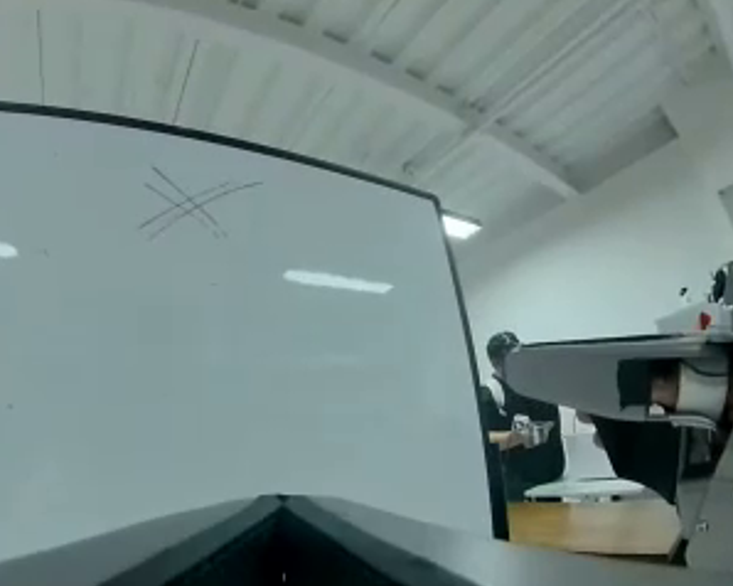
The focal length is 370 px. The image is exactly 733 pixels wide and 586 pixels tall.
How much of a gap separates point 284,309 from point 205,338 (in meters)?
0.133

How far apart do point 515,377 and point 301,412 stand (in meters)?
0.374

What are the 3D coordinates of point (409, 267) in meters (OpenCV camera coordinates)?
(0.088, -0.053, 0.767)

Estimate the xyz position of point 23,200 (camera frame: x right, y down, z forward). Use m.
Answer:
(-0.444, -0.136, 0.358)

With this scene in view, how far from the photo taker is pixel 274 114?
80.20 inches

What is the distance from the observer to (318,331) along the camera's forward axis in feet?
1.884

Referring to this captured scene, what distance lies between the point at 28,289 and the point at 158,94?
176.8cm

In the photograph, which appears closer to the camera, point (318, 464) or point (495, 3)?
point (318, 464)

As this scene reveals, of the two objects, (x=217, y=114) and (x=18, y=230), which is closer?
(x=18, y=230)

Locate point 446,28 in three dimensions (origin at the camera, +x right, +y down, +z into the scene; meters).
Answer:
(0.466, -1.382, 1.785)

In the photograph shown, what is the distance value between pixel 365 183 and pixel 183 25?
3.823ft

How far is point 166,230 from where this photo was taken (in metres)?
0.476

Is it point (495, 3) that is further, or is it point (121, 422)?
point (495, 3)

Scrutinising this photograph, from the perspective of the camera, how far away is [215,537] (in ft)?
0.234

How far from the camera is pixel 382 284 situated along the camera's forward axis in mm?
700

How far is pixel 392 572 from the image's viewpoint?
0.065 meters

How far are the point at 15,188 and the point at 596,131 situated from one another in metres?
3.535

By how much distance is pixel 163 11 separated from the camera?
1.105 metres

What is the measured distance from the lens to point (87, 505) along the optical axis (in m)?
0.295

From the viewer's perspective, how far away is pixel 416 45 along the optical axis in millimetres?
1856

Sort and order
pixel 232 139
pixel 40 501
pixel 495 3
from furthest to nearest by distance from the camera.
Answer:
pixel 495 3 → pixel 232 139 → pixel 40 501

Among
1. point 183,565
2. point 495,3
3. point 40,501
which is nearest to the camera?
point 183,565

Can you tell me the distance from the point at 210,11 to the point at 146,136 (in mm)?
1175
